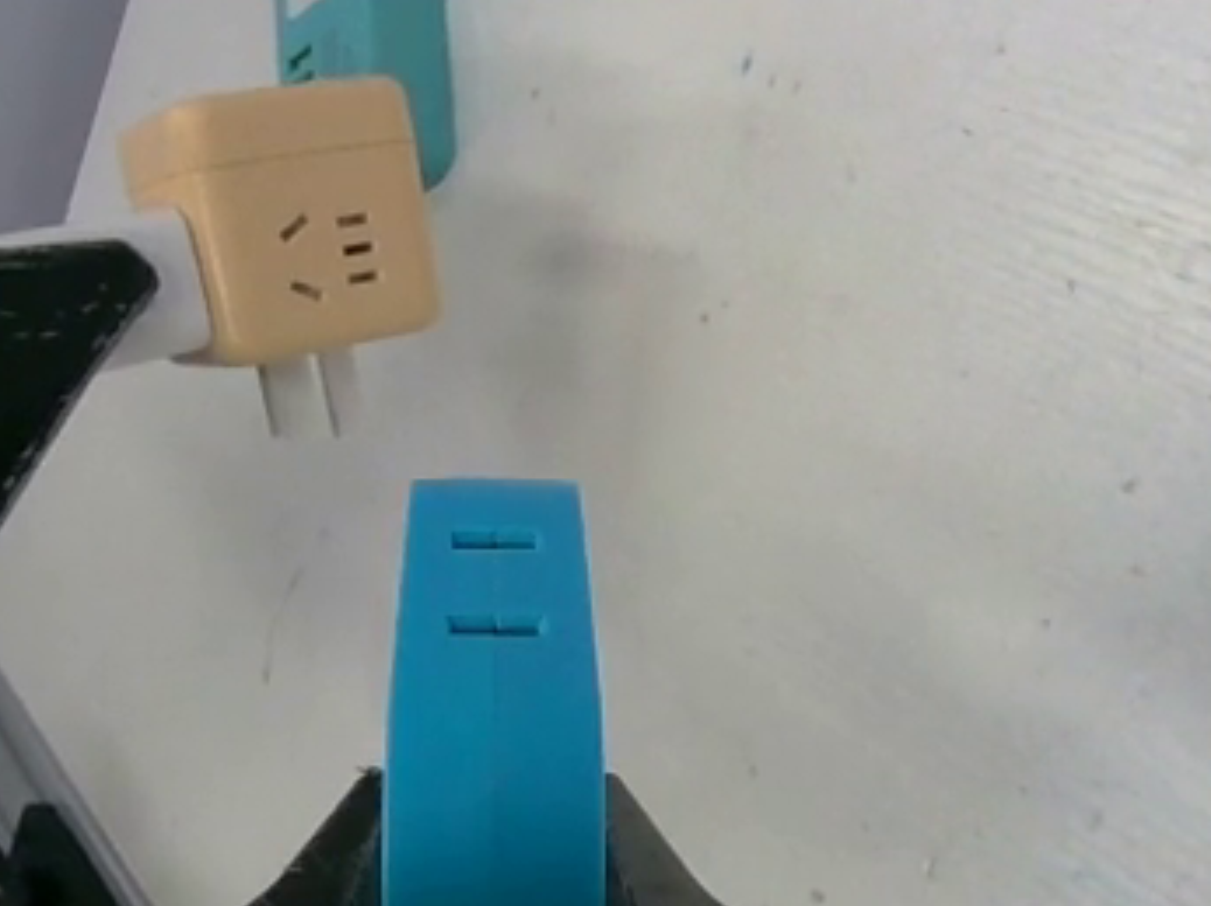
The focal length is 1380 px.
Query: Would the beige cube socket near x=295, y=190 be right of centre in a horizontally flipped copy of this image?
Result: yes
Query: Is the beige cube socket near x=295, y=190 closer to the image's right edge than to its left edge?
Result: no
